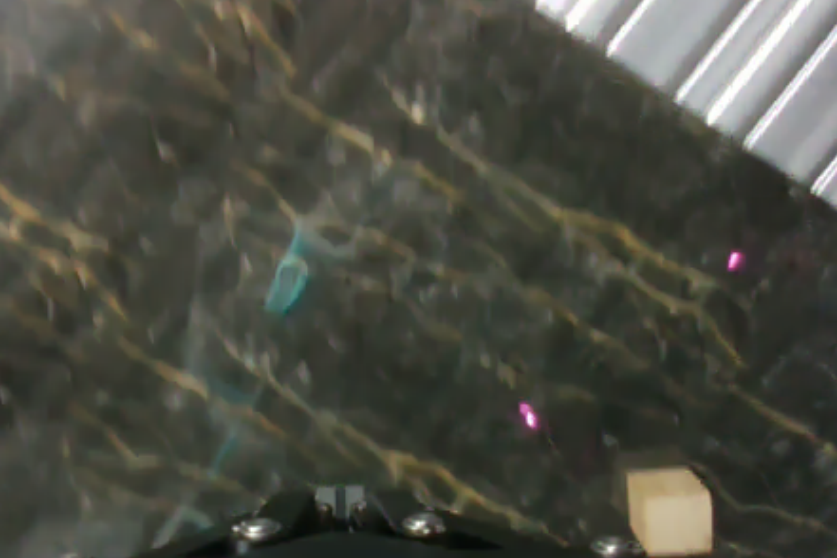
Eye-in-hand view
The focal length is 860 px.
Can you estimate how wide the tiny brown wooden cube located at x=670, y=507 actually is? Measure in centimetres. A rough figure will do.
4 centimetres

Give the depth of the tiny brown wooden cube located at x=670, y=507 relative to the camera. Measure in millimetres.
386 millimetres

